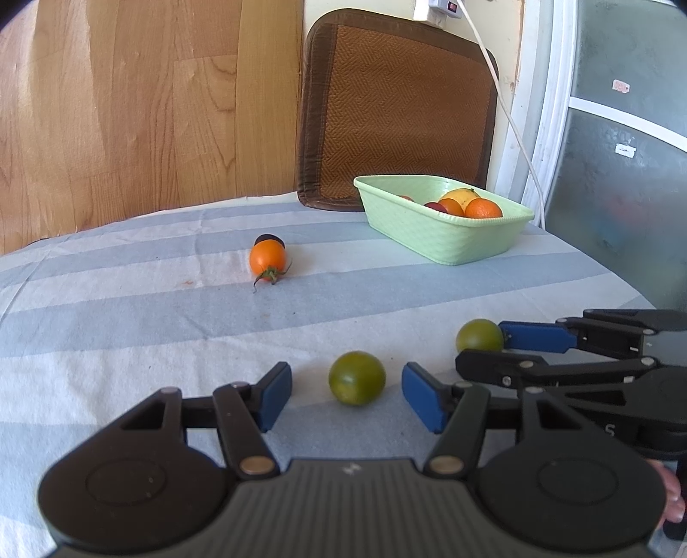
Which is the closer of the two, the spot at 199,74 or the spot at 408,154? Answer: spot at 199,74
From the camera's point of view, is the spot at 475,178 or the spot at 123,224 farther away? Answer: spot at 475,178
Could you check which is nearer to the camera, the spot at 229,416 or the spot at 178,194? Answer: spot at 229,416
What is the distance between the camera and the spot at 313,207, in inches? Answer: 17.5
